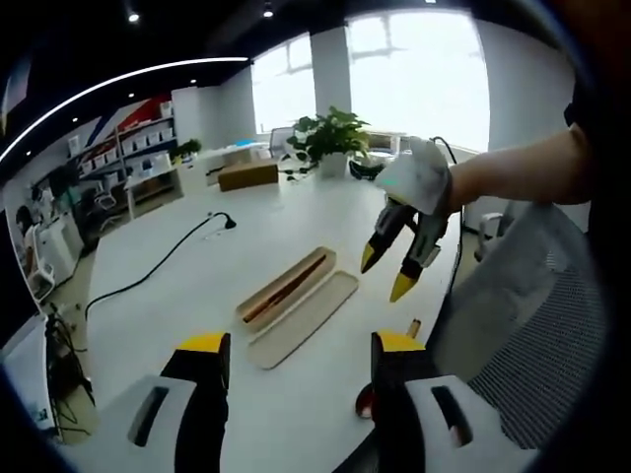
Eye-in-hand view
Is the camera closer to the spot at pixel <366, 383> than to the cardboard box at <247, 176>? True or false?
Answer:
True.
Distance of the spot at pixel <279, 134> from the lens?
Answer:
Depth: 3.07 metres.
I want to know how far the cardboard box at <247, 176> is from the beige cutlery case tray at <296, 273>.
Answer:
Estimated: 0.72 metres.
